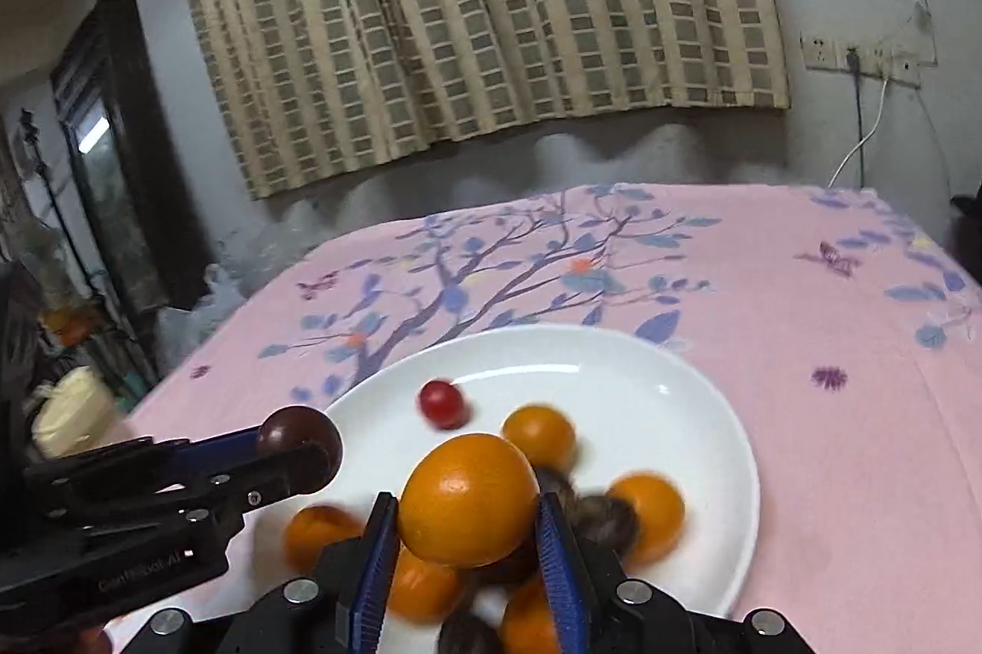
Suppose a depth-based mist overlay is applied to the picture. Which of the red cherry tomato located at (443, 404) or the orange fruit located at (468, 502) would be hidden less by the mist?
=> the orange fruit
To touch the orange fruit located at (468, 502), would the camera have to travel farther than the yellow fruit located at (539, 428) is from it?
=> no
